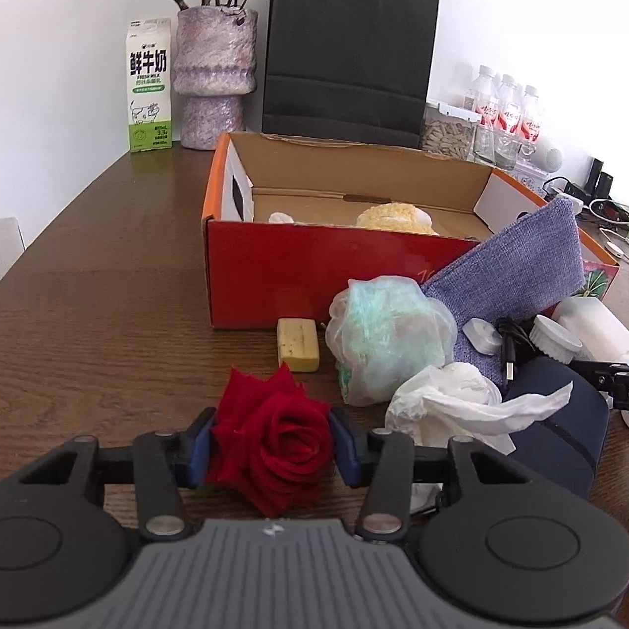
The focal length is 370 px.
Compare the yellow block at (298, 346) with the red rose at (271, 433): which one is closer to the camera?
red rose
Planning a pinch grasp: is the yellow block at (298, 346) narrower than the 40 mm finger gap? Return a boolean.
True
